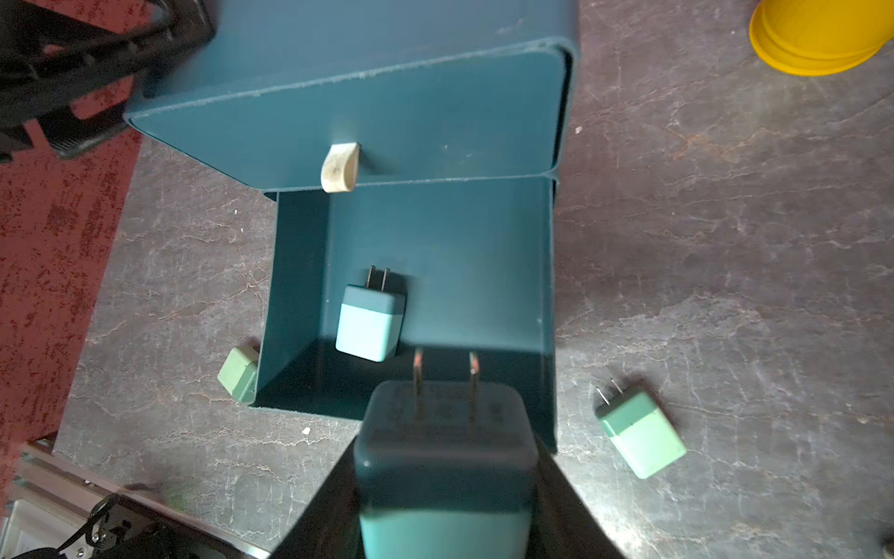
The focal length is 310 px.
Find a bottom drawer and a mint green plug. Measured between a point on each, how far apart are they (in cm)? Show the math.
Bottom drawer: at (461, 239), depth: about 23.4 cm
Mint green plug: at (237, 375), depth: about 33.8 cm
Offset across the image: about 26.7 cm
Depth offset = 33.8 - 23.4 = 10.4 cm
Straight-line distance = sqrt(offset across the image^2 + depth offset^2) = sqrt(26.7^2 + 10.4^2) = 28.7 cm
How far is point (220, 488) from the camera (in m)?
0.349
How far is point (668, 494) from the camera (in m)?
0.237
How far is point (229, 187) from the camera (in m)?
0.434
